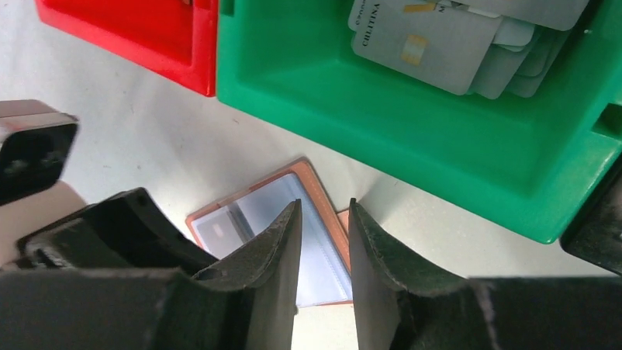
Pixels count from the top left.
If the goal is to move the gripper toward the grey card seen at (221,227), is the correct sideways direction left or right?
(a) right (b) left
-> b
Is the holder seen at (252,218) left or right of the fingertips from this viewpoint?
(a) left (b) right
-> a
